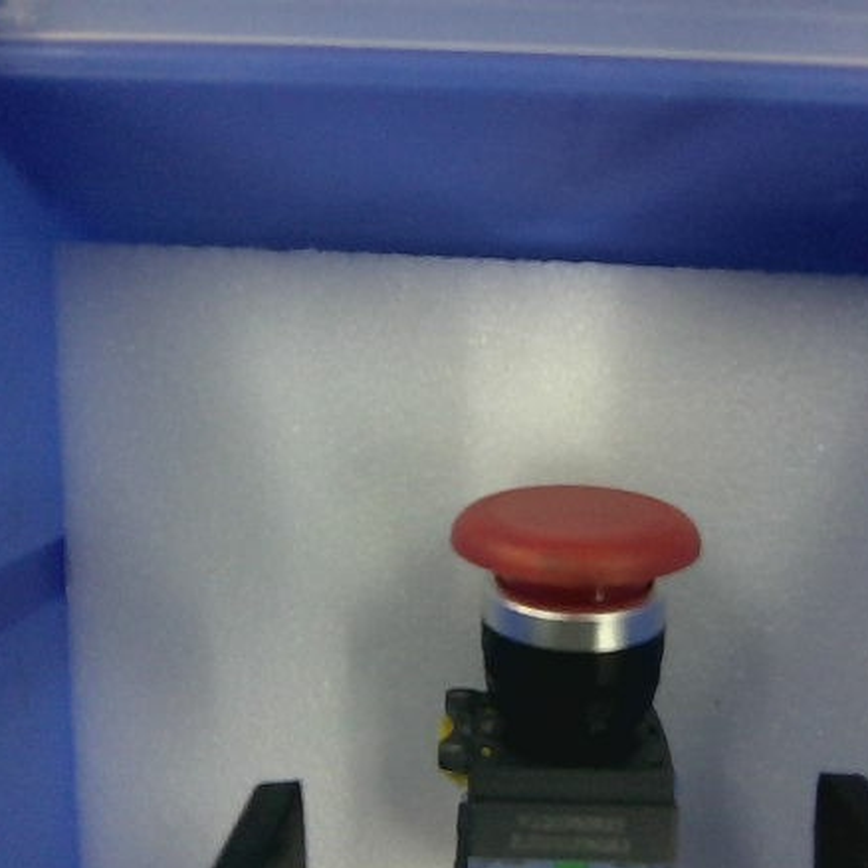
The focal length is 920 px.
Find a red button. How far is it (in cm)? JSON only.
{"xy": [565, 545], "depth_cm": 13.8}
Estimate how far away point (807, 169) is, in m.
0.135
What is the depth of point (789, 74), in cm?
11.9
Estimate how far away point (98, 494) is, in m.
0.169
